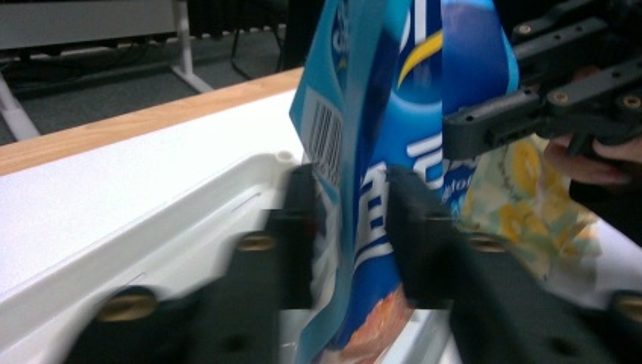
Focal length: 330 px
I'm trying to tell which is farther from the camera, the bag at (379, 188) or point (206, 105). Looks like point (206, 105).
How far into the scene is the barcode at (326, 140), counting from the camera, in inches? Roughly is fine. The depth is 5 in.
If you stretched a string from point (485, 134) straight to the barcode at (326, 140), how long would it be, in inches? Roughly is fine. It comes to 3 in.
Measure the straight-line distance from point (258, 190) to the bag at (379, 188). Measure in inches. Roughly is fine. approx 9 in
Give the depth of point (261, 18) relative to the camera. Measure in inches. Roughly is fine. It's 96 in away.
How far is point (87, 225) from me, looking through this camera, in inches? Roughly is fine. Around 10 in.
From where this photo was taken, how far away is point (432, 281), in inches? Roughly is fine. Estimated at 3 in.
Depth estimate for point (529, 191), please. Measure in inches. Roughly is fine. The depth is 10 in.
